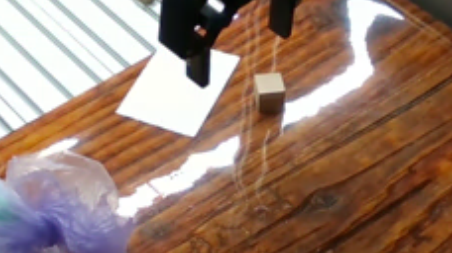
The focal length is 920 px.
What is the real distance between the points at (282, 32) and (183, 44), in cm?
12.6
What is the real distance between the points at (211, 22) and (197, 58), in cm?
3.3
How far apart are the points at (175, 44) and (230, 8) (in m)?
0.048
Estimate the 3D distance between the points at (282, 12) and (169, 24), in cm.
11.8
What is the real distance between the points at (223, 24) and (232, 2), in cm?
1.8
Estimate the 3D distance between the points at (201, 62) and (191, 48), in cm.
2.9
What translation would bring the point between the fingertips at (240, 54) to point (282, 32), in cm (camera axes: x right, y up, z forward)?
3.5, 2.1, 1.5
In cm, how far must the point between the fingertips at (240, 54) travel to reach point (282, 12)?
4.8
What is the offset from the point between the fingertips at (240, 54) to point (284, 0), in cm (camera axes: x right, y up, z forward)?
3.5, 4.1, -0.9
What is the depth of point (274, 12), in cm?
75.2
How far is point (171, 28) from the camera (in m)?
0.675
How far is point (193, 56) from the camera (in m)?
0.691
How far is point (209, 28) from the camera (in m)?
0.673
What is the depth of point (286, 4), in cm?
73.5
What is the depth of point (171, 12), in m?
0.654
